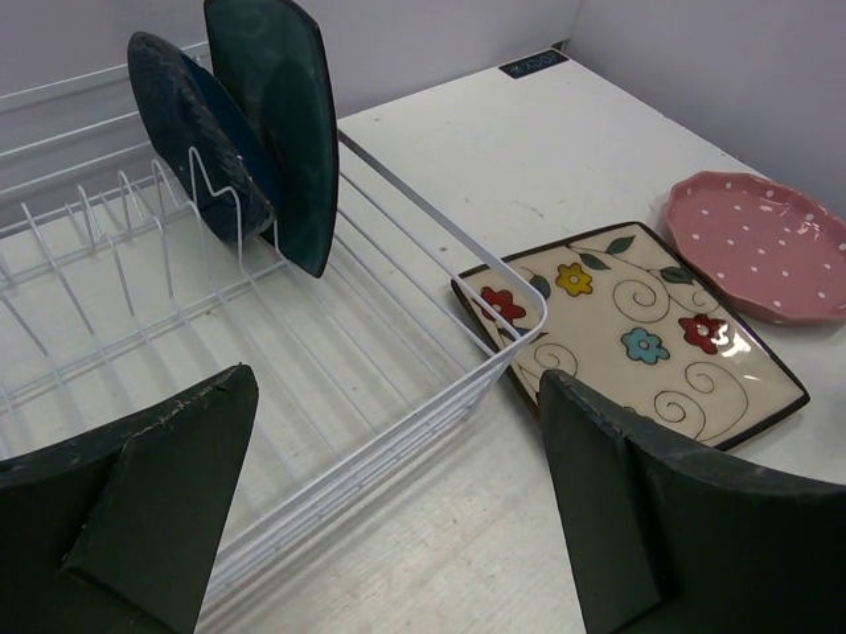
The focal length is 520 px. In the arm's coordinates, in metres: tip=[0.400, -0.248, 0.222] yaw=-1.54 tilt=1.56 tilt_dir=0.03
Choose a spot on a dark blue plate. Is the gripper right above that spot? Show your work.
Dark blue plate: pixel (187, 108)
Going straight down, the gripper lands at: (369, 563)
Offset right in the picture ≈ -0.145 m
Offset up in the picture ≈ 0.251 m
Picture right, in the arm's axes = (cos(yaw), sin(yaw)) = (cos(-1.54), sin(-1.54)) = (0.031, -1.000)
Picture up, in the arm's axes = (-sin(yaw), cos(yaw)) = (1.000, 0.031)
Move = offset right * picture right + offset up * picture up = -0.145 * (0.031, -1.000) + 0.251 * (1.000, 0.031) = (0.247, 0.153) m
Target = tip + move = (0.400, -0.248) + (0.247, 0.153) = (0.647, -0.095) m
Distance to move = sqrt(0.247^2 + 0.153^2) = 0.291 m
Lined up (within 0.02 m)? 0.291 >= 0.02, so no
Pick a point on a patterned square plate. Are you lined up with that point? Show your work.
Patterned square plate: pixel (639, 326)
Going straight down, the gripper lands at: (369, 563)
Offset right in the picture ≈ 0.211 m
Offset up in the picture ≈ 0.185 m
Picture right, in the arm's axes = (cos(yaw), sin(yaw)) = (cos(-1.54), sin(-1.54)) = (0.031, -1.000)
Picture up, in the arm's axes = (-sin(yaw), cos(yaw)) = (1.000, 0.031)
Move = offset right * picture right + offset up * picture up = 0.211 * (0.031, -1.000) + 0.185 * (1.000, 0.031) = (0.192, -0.205) m
Target = tip + move = (0.400, -0.248) + (0.192, -0.205) = (0.592, -0.453) m
Distance to move = sqrt(0.192^2 + (-0.205)^2) = 0.281 m
Lined up (within 0.02 m)? 0.281 >= 0.02, so no
